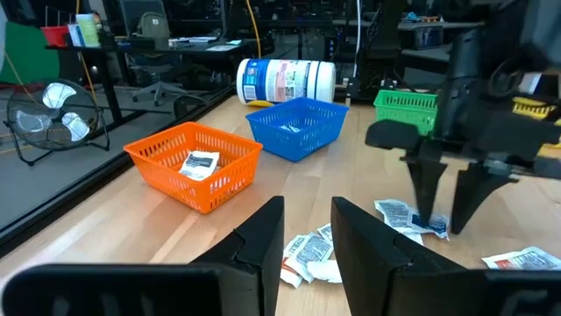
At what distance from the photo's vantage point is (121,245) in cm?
29.6

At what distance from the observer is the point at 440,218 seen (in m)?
0.321

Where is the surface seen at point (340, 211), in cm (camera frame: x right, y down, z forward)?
(1.8, 1.6, 9.0)

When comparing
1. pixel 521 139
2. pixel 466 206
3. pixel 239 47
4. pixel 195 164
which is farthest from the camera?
pixel 239 47

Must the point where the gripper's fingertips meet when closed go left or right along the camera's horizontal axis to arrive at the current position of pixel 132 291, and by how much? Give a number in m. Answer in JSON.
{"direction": "left", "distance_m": 0.028}

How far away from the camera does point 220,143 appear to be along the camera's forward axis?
1.378ft

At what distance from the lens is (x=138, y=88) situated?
3.184m

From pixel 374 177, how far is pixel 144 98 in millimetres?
3150

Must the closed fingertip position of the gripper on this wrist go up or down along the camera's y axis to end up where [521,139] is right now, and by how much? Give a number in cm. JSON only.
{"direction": "up", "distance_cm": 3.7}

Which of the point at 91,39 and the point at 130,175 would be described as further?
the point at 91,39

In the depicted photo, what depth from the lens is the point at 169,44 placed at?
215.7cm

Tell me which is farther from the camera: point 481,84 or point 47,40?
point 47,40

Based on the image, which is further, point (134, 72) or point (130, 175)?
point (134, 72)

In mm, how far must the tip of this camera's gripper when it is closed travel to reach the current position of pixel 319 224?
216

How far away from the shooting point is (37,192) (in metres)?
1.544

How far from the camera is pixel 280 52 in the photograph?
2.541 m

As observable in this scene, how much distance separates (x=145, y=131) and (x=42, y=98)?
0.678 meters

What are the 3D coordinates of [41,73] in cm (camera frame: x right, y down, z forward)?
(-193.9, -70.2, 225.5)

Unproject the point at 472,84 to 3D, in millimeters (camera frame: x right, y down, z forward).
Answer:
(178, -71, 263)

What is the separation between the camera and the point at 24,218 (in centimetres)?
32.5

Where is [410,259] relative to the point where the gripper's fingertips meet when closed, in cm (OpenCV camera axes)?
(1.7, 0.2, -4.9)

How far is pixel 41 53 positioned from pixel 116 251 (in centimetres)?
280.1

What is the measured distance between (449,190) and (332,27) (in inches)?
89.48

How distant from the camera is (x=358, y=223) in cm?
8.0

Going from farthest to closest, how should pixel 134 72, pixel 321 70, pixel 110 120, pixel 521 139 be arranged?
pixel 134 72, pixel 110 120, pixel 321 70, pixel 521 139

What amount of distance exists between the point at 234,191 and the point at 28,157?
229.8 centimetres

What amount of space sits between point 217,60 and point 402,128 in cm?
197.1
